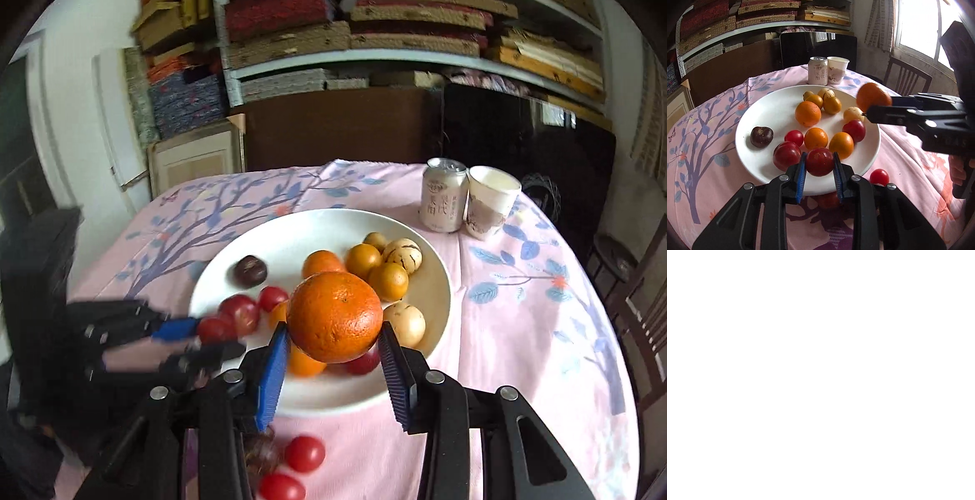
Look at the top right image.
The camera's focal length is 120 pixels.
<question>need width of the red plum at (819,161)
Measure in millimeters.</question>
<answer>25</answer>
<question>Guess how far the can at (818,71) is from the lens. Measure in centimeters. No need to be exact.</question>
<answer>32</answer>
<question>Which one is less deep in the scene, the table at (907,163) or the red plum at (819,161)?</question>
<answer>red plum</answer>
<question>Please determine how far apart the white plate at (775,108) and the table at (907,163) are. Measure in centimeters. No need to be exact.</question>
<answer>30</answer>
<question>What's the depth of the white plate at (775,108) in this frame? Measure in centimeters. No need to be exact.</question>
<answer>26</answer>
